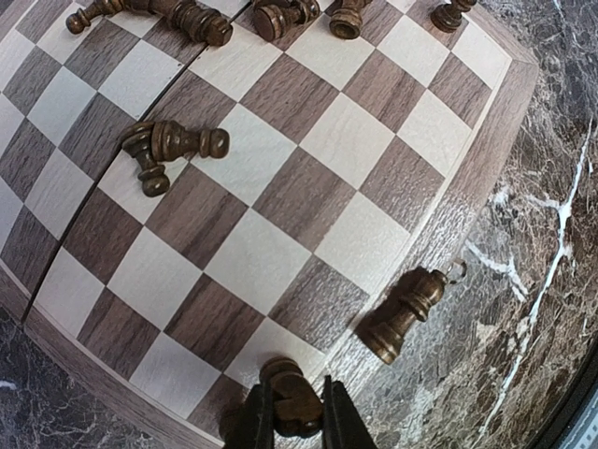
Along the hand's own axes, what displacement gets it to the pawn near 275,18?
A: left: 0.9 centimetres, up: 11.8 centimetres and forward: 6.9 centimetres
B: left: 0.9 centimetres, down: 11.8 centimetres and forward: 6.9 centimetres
A
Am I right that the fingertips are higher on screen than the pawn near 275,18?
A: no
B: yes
A
